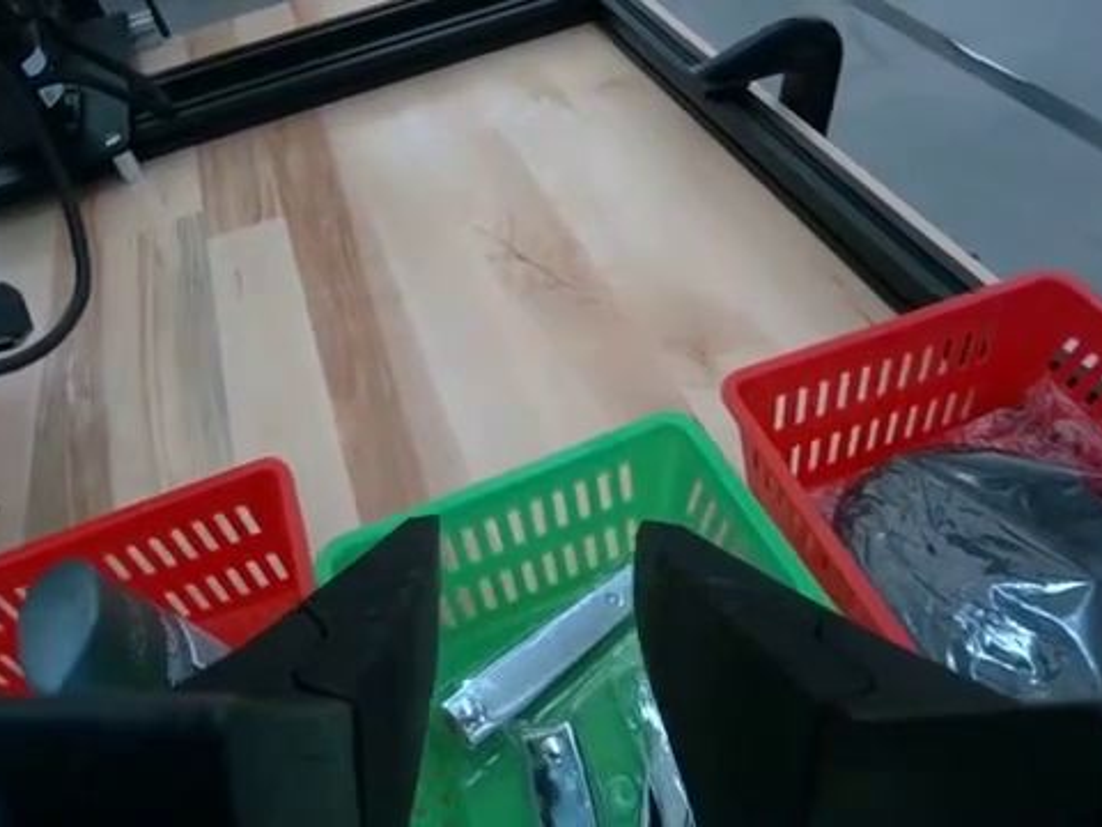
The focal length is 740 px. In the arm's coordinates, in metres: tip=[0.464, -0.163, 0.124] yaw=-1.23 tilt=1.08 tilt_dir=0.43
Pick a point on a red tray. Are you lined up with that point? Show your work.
Red tray: at (862, 398)
Where the gripper would land if it went straight down: (575, 773)
Offset right in the picture ~ 0.100 m
Offset up in the picture ~ 0.099 m
Picture right, in the arm's axes = (cos(yaw), sin(yaw)) = (cos(-1.23), sin(-1.23)) = (0.334, -0.942)
Picture up, in the arm's axes = (-sin(yaw), cos(yaw)) = (0.942, 0.334)
Move = offset right * picture right + offset up * picture up = 0.100 * (0.334, -0.942) + 0.099 * (0.942, 0.334) = (0.127, -0.061) m
Target = tip + move = (0.464, -0.163) + (0.127, -0.061) = (0.591, -0.224) m
Length of the move = sqrt(0.127**2 + (-0.061)**2) = 0.141 m
Lined up (within 0.02 m)? 0.141 >= 0.02, so no
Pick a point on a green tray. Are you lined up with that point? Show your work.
Green tray: at (540, 524)
Where the gripper would land if it went straight down: (575, 773)
Offset right in the picture ~ -0.004 m
Offset up in the picture ~ 0.062 m
Picture right, in the arm's axes = (cos(yaw), sin(yaw)) = (cos(-1.23), sin(-1.23)) = (0.334, -0.942)
Picture up, in the arm's axes = (-sin(yaw), cos(yaw)) = (0.942, 0.334)
Move = offset right * picture right + offset up * picture up = -0.004 * (0.334, -0.942) + 0.062 * (0.942, 0.334) = (0.057, 0.024) m
Target = tip + move = (0.464, -0.163) + (0.057, 0.024) = (0.521, -0.139) m
Length of the move = sqrt(0.057**2 + 0.024**2) = 0.062 m
Lined up (within 0.02 m)? 0.062 >= 0.02, so no
